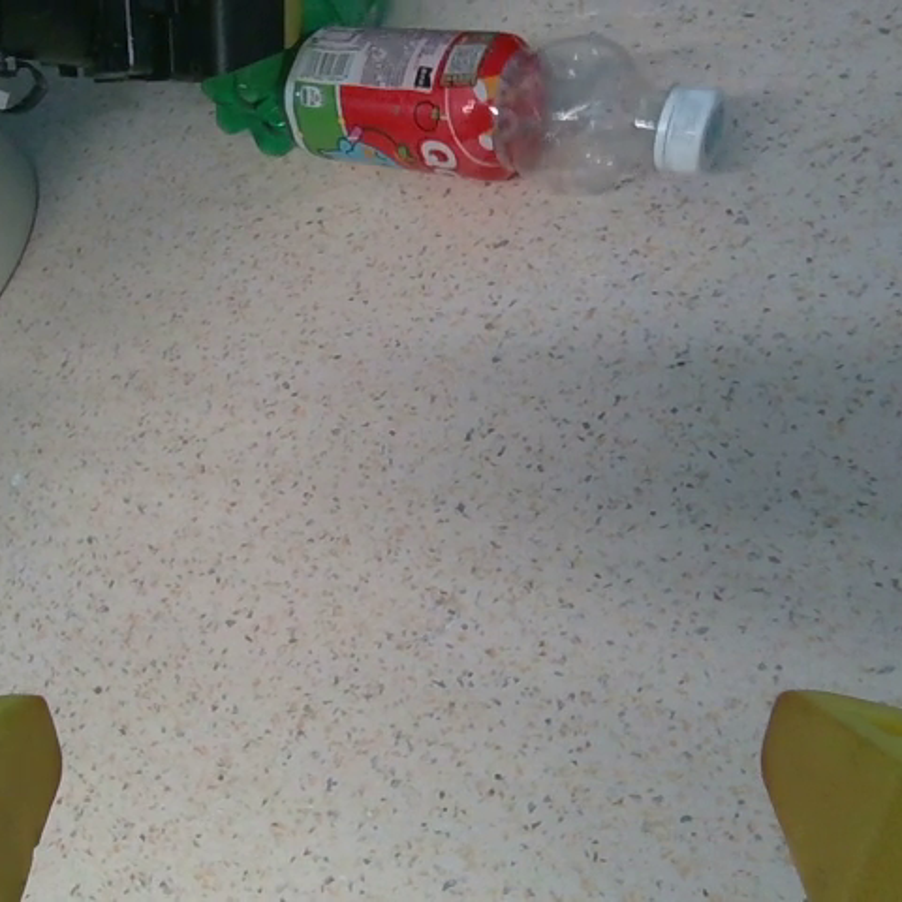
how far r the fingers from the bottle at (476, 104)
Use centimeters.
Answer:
28.2
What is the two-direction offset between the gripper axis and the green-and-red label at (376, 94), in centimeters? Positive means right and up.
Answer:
-1.2, 7.3
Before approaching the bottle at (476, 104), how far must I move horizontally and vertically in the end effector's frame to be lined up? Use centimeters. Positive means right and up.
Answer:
3.0, 7.0
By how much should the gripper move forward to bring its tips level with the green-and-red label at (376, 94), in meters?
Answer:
0.296
